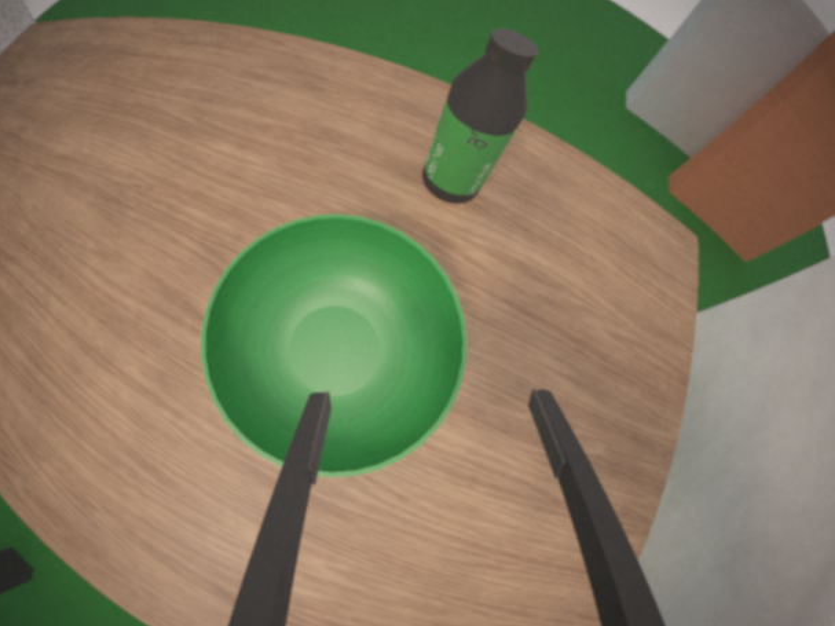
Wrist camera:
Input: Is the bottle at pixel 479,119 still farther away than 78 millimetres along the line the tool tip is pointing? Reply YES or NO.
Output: YES
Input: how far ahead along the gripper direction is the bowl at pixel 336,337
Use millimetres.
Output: 131 millimetres
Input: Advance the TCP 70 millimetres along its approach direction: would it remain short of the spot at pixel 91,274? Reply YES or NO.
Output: YES
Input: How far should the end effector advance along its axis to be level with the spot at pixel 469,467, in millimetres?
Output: 80 millimetres
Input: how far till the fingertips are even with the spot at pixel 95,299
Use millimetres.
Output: 127 millimetres
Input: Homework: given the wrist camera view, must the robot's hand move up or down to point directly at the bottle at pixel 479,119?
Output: up
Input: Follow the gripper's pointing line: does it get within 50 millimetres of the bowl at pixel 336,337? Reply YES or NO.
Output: NO
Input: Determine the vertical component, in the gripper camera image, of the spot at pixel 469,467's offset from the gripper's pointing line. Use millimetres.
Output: down: 138 millimetres
